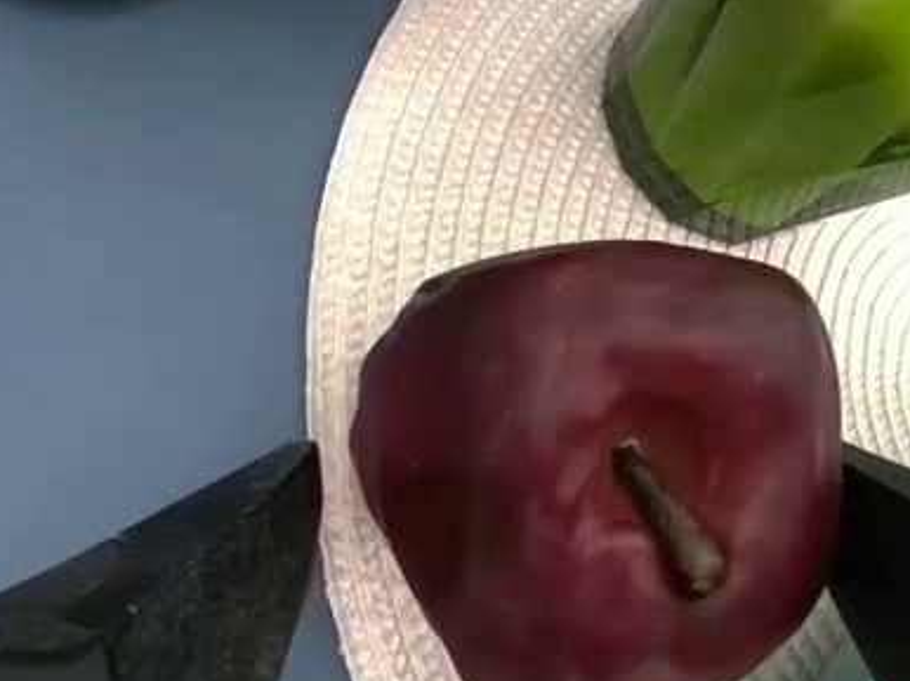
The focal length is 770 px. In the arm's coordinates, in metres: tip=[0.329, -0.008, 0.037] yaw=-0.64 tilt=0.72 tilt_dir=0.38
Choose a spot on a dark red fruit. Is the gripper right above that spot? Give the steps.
Dark red fruit: at (585, 474)
Where the gripper would land: (557, 484)
Error right in the picture ≈ -0.012 m, after correcting for the viewing angle (in raw pixels, the point is right of the landing spot)
Error up in the picture ≈ -0.001 m
Picture right, in the arm's axes = (cos(yaw), sin(yaw)) = (cos(-0.64), sin(-0.64)) = (0.802, -0.597)
Picture up, in the arm's axes = (-sin(yaw), cos(yaw)) = (0.597, 0.802)
Move = error right × picture right + error up × picture up = -0.012 × (0.802, -0.597) + (-0.001) × (0.597, 0.802) = (-0.010, 0.006) m
Target = tip + move = (0.329, -0.008) + (-0.010, 0.006) = (0.319, -0.002) m
Distance to move = √((-0.010)² + 0.006²) = 0.012 m
Lined up (within 0.02 m)? 0.012 < 0.02, so yes
